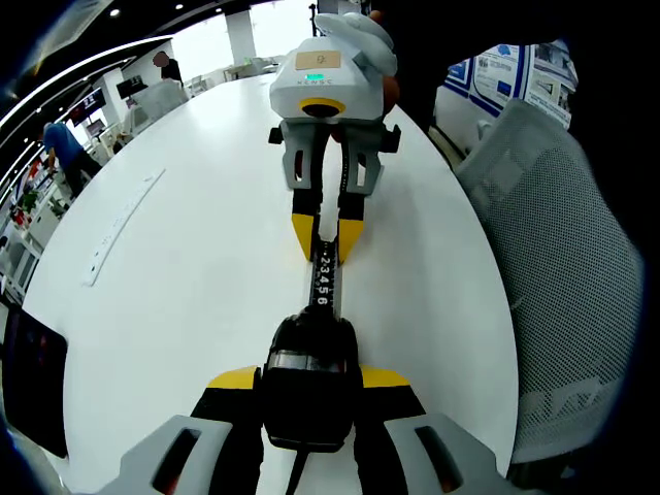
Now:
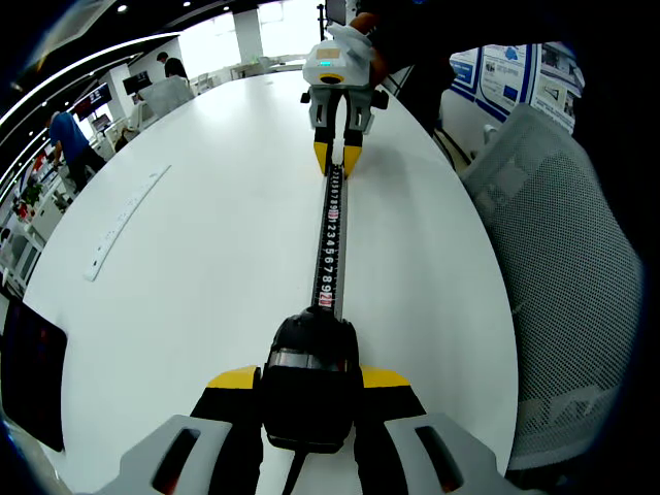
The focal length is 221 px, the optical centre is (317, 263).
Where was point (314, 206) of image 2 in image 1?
hidden
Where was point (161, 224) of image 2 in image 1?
[157, 229]
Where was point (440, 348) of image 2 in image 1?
[439, 346]
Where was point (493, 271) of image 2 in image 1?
[490, 268]
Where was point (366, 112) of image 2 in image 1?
moved
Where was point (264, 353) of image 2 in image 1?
[263, 356]
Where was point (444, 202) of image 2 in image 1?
[440, 200]
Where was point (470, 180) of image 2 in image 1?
[465, 175]
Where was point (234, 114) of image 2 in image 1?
[228, 117]
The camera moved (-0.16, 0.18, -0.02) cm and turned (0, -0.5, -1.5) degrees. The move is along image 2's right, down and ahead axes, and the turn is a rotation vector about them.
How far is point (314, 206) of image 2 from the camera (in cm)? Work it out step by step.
In image 1: hidden, so can't triangulate
Depth by eye ≈ 26.3 cm
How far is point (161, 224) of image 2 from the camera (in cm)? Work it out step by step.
In image 1: (157, 229)
Lens distortion: too large to triangulate
Depth by eye ≈ 26.6 cm
